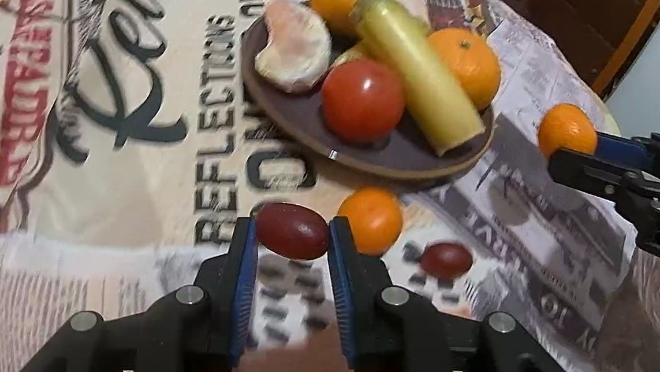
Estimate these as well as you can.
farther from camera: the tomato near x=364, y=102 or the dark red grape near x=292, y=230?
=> The tomato
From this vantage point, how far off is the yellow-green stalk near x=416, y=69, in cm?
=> ~20.1 centimeters
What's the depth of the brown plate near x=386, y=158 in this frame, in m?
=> ~0.203 meters
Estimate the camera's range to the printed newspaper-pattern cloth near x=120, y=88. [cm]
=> ~22.5 centimeters
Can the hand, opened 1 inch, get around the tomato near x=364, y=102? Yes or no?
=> No
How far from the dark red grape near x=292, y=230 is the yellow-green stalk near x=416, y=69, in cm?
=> ~13.4 centimeters
